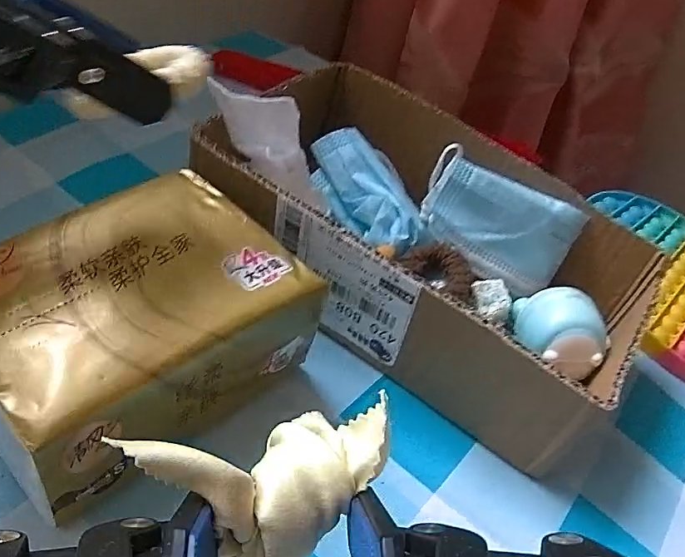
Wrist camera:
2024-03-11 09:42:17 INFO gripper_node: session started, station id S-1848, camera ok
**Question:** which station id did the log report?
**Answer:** S-1848

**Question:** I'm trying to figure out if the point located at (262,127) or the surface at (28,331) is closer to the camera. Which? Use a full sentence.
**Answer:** Looking at the point located at (262,127) and the surface at (28,331), the camera sits closer to the surface at (28,331).

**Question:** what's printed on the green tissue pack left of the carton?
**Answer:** The pack is gold, not green, and it has Chinese characters printed on it.

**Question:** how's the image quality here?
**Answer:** It's a bit soft and grainy, with glare on the shiny packaging.

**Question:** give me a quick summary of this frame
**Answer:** A gripper with cream cloth tied on it is over a table beside an open cardboard box holding face masks and small items, with a shiny packet next to it.

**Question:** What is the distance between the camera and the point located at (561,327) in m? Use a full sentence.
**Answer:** The camera sees the point located at (561,327) at a depth of 0.276 meters.

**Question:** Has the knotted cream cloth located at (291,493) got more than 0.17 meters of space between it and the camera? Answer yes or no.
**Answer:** No

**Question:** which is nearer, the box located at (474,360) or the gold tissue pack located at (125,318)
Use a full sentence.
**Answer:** Of the box located at (474,360) and the gold tissue pack located at (125,318), the one in front from the camera's view is the gold tissue pack.

